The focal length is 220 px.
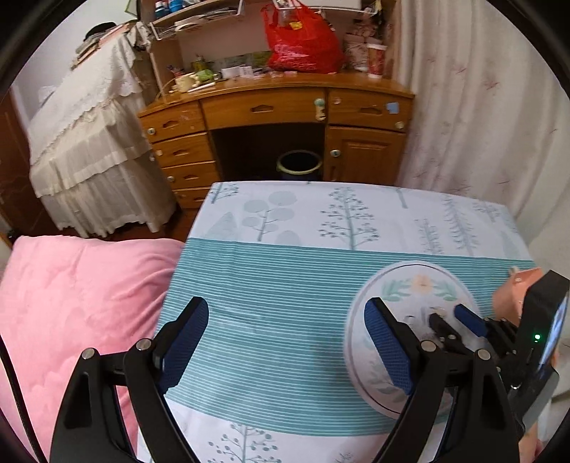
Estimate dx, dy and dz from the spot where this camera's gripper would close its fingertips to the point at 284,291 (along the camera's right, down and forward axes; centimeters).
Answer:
(0.1, 2.5, 12.6)

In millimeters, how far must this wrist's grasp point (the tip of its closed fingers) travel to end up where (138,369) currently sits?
92

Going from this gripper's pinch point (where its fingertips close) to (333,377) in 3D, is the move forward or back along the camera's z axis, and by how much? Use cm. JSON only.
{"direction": "forward", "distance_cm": 6.1}

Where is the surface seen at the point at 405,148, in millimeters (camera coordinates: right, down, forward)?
(524, -402, 778)

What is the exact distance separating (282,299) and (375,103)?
784 mm

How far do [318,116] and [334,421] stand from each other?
0.872 meters

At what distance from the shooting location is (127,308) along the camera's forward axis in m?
0.384

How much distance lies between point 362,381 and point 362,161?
0.876 m

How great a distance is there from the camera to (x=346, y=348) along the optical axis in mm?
208

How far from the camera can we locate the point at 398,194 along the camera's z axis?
341 mm

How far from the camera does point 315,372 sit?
197 mm

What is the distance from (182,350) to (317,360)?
167 millimetres

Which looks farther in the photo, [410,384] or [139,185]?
[139,185]

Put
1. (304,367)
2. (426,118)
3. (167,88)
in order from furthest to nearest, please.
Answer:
(167,88), (426,118), (304,367)

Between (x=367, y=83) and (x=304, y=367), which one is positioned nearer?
(x=304, y=367)

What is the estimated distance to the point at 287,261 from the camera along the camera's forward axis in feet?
0.921

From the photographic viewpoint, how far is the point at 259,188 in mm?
373

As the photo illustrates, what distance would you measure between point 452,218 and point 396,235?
0.447 feet

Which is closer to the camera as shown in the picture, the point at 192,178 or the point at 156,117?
the point at 156,117

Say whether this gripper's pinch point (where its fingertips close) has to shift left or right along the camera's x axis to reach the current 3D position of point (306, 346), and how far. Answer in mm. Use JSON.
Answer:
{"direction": "right", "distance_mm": 24}

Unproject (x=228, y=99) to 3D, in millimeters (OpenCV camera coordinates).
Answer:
(-215, -545, 697)

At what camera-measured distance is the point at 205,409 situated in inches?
6.86

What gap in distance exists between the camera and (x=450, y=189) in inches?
20.93

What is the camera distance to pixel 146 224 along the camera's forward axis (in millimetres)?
1241

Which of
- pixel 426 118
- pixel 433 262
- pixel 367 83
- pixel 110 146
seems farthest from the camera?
pixel 110 146

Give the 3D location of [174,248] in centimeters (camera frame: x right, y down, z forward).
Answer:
(-27.9, 1.8, 51.0)

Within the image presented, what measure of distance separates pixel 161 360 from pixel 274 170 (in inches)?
50.45
